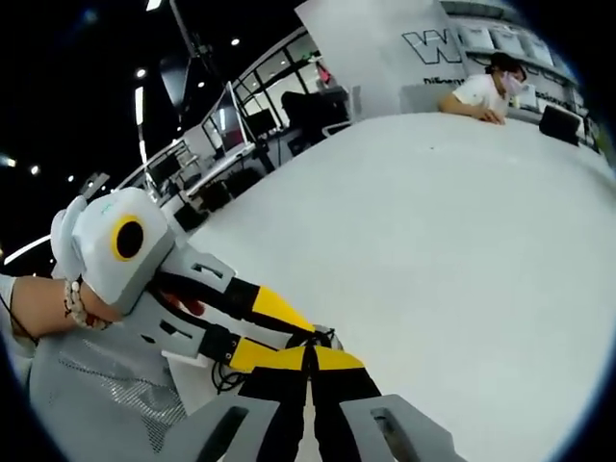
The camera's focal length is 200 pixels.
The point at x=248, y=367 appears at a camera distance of 10.4cm.
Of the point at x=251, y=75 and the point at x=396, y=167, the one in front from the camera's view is the point at x=396, y=167.
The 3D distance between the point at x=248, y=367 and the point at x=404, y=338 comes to 10.9cm.
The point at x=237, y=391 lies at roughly 13.6cm from the camera.
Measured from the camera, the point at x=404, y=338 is 12.6cm away.
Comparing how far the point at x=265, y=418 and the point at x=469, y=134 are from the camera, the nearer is the point at x=265, y=418.
